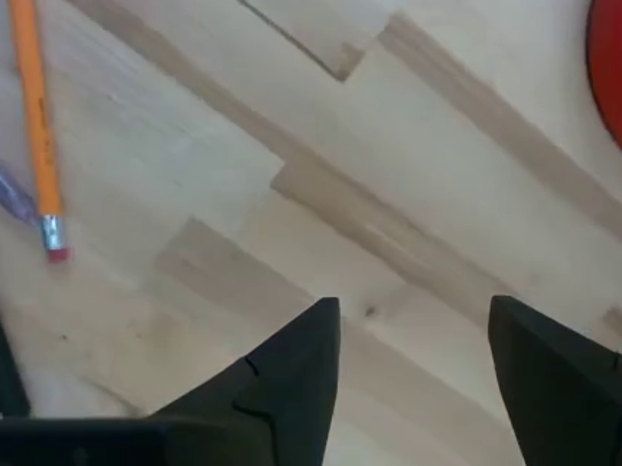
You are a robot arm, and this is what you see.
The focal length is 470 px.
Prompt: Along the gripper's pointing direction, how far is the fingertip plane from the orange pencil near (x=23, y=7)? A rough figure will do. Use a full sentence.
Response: The forward offset of the orange pencil near (x=23, y=7) from the gripper's fingertips along the gripper's axis is 12 cm.

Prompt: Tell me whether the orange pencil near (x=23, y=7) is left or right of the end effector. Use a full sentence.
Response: Relative to my fingers, the orange pencil near (x=23, y=7) is on my left.

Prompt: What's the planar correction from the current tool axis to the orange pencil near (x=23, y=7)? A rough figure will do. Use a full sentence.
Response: Aligning the claw with the orange pencil near (x=23, y=7) in the gripper frame takes 16 cm left and 8 cm up.

